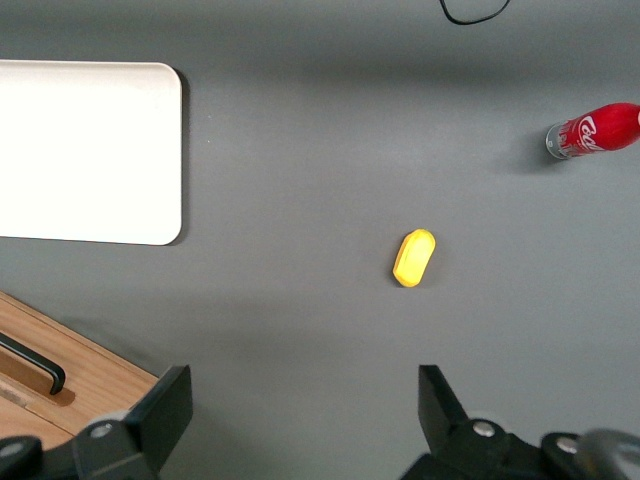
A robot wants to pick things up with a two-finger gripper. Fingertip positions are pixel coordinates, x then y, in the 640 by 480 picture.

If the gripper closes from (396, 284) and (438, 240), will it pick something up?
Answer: Yes

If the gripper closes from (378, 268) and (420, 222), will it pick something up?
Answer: No

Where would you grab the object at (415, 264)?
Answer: [[392, 248], [430, 263]]

